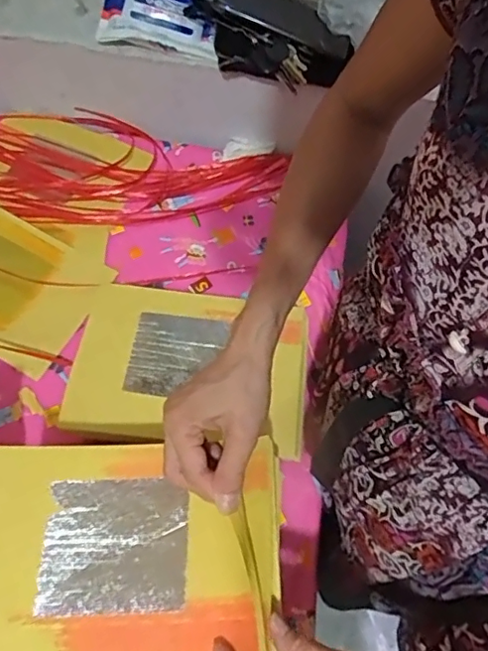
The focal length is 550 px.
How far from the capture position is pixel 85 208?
71.8 centimetres

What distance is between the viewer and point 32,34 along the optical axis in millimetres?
675

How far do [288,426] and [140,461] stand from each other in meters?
0.171

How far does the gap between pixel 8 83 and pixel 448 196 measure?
70.3cm

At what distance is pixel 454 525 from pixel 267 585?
13.9 cm

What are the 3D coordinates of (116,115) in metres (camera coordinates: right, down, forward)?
(-0.180, -0.296, 0.763)

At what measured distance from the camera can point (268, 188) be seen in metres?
0.736

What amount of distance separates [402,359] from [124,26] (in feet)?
1.732

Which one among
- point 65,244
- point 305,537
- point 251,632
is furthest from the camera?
point 65,244

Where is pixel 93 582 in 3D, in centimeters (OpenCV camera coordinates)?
(-10.9, 18.6, 42.8)

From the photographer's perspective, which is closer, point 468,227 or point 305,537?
point 468,227

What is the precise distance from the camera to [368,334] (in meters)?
0.451

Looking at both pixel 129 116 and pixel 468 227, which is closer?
pixel 468 227

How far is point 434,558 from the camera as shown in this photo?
0.425m

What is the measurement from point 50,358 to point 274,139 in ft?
1.312

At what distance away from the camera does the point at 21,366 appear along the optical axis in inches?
25.14

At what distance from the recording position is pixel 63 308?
0.662m

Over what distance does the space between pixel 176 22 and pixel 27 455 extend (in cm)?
51.9

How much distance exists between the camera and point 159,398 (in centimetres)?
57.1

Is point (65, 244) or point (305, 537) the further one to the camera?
point (65, 244)

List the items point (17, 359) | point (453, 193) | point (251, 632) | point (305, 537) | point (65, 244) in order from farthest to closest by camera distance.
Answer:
1. point (65, 244)
2. point (17, 359)
3. point (305, 537)
4. point (251, 632)
5. point (453, 193)

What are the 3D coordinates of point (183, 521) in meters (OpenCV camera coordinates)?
(-0.047, 0.149, 0.444)

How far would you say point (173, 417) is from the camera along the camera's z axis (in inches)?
16.04
